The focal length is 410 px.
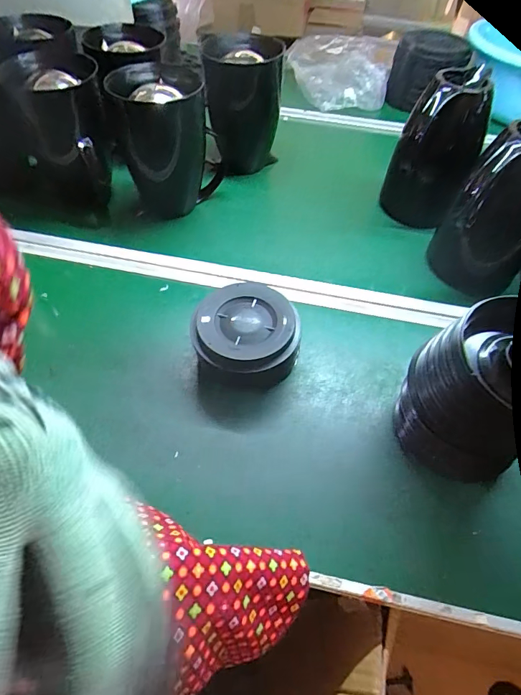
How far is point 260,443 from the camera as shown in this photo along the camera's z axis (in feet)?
1.45

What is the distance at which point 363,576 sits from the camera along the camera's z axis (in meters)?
0.37

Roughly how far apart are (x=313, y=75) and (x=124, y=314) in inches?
34.64

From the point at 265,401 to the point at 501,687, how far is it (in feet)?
1.96

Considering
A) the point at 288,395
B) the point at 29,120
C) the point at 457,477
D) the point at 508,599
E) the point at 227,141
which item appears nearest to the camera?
the point at 508,599

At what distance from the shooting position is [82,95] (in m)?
0.54

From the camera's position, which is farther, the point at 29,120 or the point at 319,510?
the point at 29,120

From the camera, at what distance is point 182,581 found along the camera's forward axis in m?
0.26

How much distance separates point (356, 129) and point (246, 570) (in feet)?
2.95

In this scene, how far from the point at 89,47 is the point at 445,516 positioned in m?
0.78

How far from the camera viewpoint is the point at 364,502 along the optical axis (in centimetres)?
40.9

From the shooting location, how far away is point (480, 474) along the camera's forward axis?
0.41 meters

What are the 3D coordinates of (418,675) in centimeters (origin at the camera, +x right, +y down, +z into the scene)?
(24.8, 51.3, 64.1)

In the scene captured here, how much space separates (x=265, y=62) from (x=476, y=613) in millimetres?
735

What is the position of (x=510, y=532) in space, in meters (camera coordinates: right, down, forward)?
(0.240, 0.177, 0.392)

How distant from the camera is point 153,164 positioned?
24.02 inches

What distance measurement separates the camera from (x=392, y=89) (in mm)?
961

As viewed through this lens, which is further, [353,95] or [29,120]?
[353,95]

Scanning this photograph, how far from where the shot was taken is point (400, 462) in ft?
1.42

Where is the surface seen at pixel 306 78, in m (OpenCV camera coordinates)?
(0.117, -0.690, 1.051)

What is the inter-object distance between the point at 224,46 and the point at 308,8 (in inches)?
52.50

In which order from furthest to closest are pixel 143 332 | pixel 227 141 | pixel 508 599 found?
pixel 227 141, pixel 143 332, pixel 508 599

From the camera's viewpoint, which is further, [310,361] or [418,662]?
[418,662]
